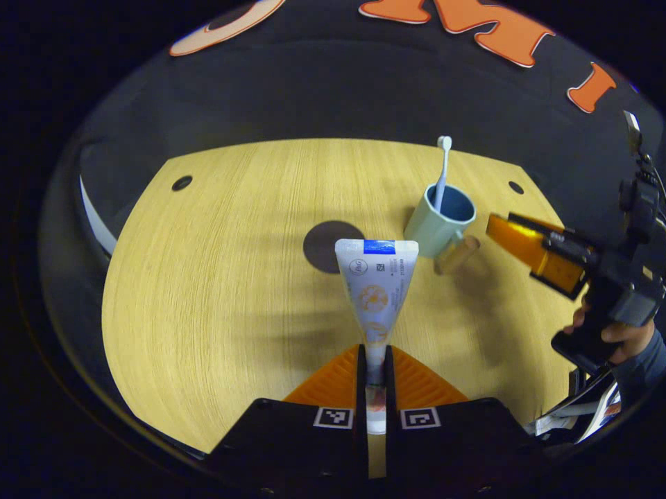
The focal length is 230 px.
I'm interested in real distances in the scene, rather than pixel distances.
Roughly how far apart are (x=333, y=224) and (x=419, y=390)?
237mm

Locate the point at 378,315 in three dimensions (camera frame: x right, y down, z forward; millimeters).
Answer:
(23, 40, 111)

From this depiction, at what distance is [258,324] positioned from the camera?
0.21 meters

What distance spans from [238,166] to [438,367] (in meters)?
0.47

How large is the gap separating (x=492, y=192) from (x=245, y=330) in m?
0.50

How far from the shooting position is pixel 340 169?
35.5 centimetres

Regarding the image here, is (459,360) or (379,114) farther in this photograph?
(379,114)

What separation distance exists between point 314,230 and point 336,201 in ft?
0.21

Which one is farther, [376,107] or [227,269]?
[376,107]

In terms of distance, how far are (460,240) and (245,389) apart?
0.29 metres

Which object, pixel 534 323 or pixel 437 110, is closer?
pixel 534 323

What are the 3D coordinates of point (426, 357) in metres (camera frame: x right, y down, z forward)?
(0.092, 0.129, 0.191)

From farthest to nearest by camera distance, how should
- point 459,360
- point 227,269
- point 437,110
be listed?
point 437,110
point 227,269
point 459,360

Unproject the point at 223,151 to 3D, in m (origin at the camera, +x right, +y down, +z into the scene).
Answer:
(-0.252, -0.239, 0.401)

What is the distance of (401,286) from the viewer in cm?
10.9

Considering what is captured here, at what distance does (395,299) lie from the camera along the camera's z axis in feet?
0.36

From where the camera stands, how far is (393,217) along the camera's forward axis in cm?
29.4

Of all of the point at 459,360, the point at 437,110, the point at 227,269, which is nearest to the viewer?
the point at 459,360

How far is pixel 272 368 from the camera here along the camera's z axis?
0.19 meters

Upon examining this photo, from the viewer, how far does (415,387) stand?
0.08 m

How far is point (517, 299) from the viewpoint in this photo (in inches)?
8.78

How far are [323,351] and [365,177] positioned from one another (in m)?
0.29

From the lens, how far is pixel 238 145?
41.2 centimetres
